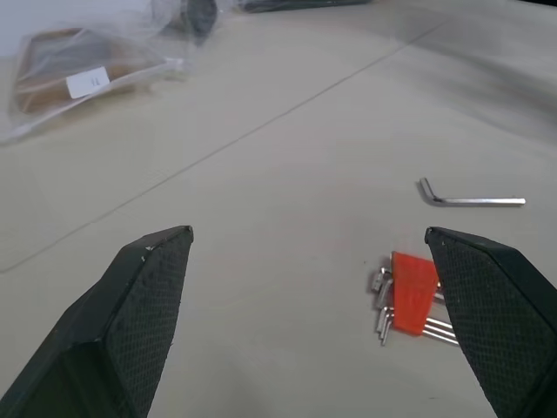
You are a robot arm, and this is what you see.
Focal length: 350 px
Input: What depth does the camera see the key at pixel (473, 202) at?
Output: 24 cm
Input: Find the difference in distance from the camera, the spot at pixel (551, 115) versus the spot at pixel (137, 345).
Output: 26 cm
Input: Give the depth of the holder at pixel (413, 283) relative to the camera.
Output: 19 cm
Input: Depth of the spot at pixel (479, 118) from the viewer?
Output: 33 cm
